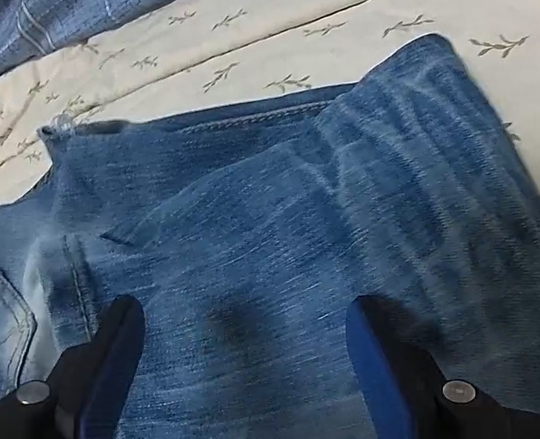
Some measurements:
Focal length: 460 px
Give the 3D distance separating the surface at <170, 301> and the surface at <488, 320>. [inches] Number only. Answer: 4
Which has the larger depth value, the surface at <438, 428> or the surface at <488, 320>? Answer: surface at <488, 320>
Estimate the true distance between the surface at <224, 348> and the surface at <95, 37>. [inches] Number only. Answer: 13
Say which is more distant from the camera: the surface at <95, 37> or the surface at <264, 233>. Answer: surface at <95, 37>
